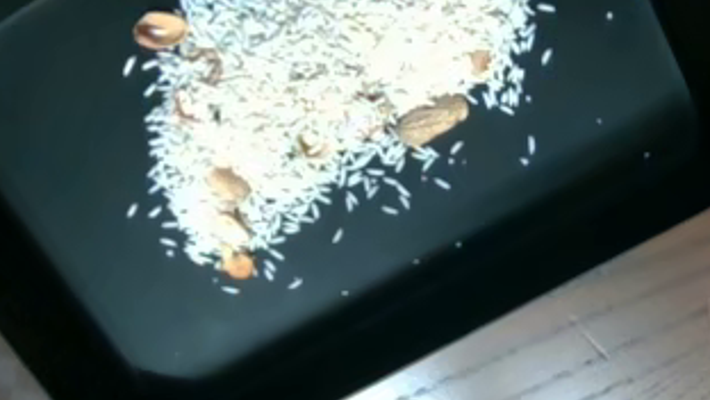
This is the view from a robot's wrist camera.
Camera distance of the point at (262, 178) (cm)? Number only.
28.9
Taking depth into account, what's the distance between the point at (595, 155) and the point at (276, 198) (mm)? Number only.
125
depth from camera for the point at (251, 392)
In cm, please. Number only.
30.8
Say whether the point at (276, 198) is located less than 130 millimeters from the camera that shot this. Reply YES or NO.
NO
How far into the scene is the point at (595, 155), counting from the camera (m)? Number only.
0.283
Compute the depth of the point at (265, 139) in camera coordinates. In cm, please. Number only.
28.6
